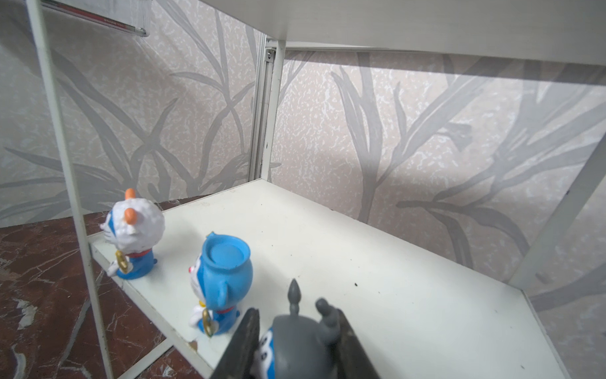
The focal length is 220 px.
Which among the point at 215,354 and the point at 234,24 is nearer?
the point at 215,354

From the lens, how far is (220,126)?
626 millimetres

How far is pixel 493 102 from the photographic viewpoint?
1.115ft

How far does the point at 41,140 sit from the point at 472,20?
25.34 inches

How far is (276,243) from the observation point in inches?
7.54

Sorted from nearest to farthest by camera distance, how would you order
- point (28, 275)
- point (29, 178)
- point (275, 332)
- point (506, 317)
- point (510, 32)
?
point (275, 332), point (510, 32), point (506, 317), point (28, 275), point (29, 178)

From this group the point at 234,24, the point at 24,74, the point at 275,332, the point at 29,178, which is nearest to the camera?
the point at 275,332

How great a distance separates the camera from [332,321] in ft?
0.265

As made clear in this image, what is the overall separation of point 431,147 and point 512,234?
164mm

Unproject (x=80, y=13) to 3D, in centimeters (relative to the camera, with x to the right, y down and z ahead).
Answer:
(-32.1, -23.9, 30.6)

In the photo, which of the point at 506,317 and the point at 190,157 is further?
the point at 190,157

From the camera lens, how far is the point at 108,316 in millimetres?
266

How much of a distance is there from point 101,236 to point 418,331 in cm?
22.3

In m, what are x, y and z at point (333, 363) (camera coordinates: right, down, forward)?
(0.010, 0.055, 0.076)

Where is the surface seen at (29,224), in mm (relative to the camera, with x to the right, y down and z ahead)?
(-487, 58, 369)

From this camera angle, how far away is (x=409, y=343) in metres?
0.133

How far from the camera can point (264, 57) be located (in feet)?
2.018

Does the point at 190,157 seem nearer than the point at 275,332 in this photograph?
No

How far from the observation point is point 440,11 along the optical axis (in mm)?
129

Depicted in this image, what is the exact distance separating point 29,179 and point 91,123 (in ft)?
0.480

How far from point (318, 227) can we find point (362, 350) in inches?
6.20

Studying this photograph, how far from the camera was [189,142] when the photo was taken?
58.3 centimetres

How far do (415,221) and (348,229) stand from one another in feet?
0.840
